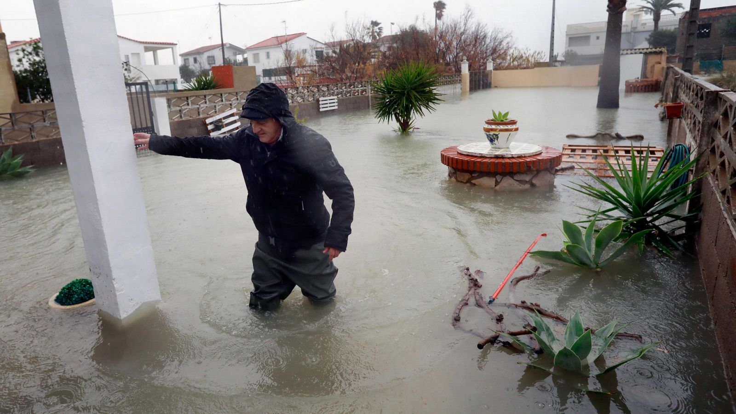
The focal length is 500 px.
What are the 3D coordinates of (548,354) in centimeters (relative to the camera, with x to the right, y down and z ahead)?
(90, 74, 252)

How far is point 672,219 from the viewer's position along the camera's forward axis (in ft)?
16.1

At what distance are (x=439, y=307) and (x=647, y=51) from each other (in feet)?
106

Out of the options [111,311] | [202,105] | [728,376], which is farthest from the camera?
[202,105]

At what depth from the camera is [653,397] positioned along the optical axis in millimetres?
2227

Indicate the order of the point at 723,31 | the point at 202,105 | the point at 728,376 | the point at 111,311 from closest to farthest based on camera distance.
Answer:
the point at 728,376
the point at 111,311
the point at 202,105
the point at 723,31

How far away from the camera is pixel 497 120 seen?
20.5ft

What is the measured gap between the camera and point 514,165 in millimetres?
5891

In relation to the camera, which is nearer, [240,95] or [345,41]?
[240,95]

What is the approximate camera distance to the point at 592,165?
714 centimetres

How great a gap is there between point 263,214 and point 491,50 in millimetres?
40668

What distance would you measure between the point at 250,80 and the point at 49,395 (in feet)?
46.4

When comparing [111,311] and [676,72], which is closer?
[111,311]

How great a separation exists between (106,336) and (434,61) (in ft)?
112

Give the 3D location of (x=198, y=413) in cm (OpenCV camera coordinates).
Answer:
(-77, 93, 228)

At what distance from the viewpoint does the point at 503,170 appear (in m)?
5.98

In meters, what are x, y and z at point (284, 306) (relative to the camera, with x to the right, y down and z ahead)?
(-0.55, 0.65, 3.30)

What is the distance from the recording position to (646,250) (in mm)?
4012

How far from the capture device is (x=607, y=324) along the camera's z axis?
254cm

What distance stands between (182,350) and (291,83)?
1030 inches

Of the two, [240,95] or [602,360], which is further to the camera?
[240,95]

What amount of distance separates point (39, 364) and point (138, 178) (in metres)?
1.13

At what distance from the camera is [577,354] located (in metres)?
2.37
